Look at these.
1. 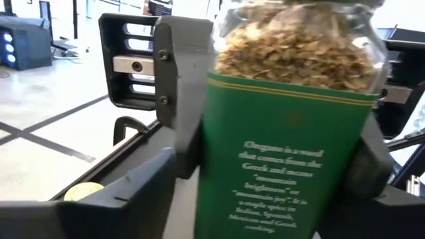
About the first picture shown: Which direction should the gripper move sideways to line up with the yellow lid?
left

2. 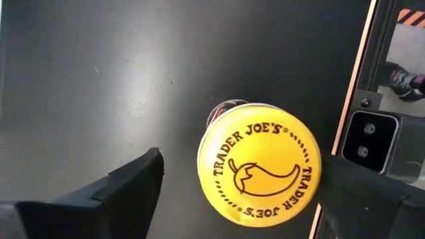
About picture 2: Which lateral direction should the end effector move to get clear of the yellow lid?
left

